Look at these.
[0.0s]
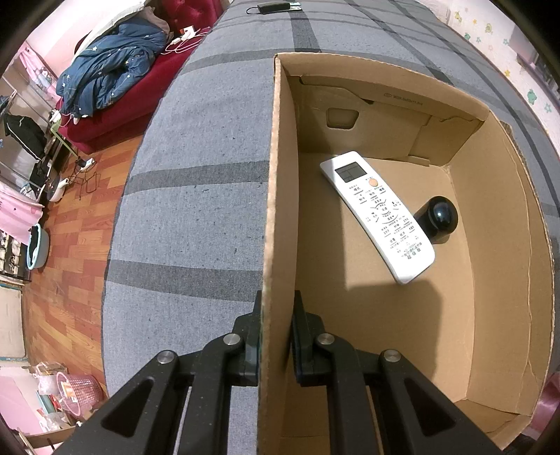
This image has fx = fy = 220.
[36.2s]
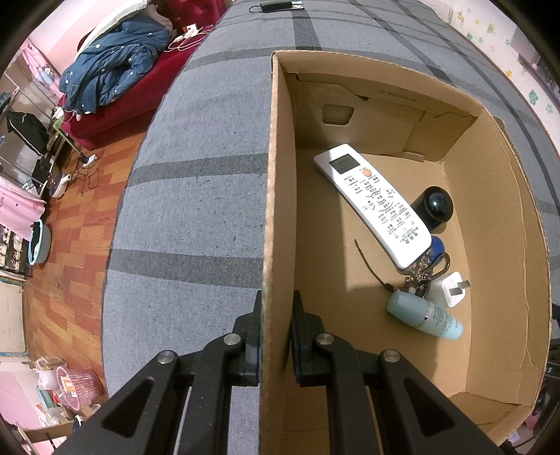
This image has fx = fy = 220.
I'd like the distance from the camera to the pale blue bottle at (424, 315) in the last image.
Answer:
around 13.8 cm
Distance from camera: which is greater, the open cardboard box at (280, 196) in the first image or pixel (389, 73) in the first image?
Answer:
pixel (389, 73) in the first image
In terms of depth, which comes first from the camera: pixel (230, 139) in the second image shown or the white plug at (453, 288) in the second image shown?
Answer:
the white plug at (453, 288) in the second image shown
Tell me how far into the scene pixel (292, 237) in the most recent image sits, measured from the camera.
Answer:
around 10.6 cm
